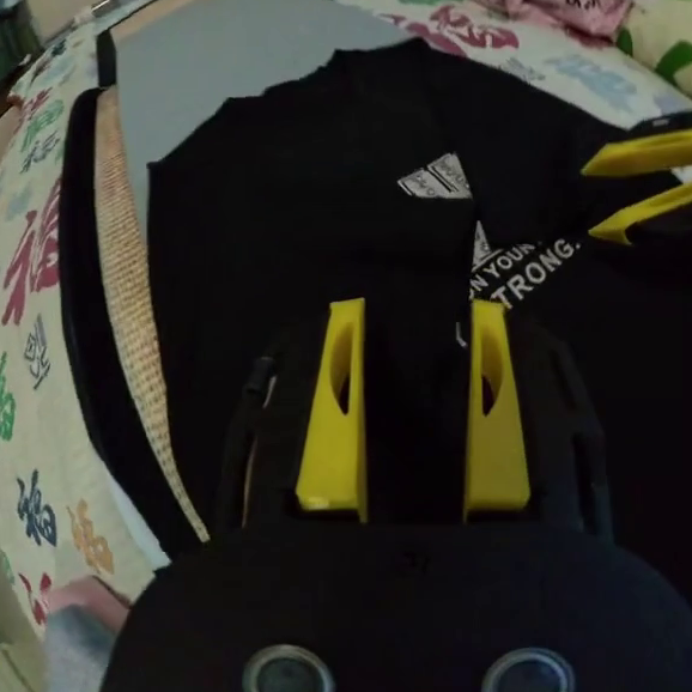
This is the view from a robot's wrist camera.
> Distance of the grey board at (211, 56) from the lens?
Around 44.5 cm
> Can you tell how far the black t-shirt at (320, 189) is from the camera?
Around 29.9 cm
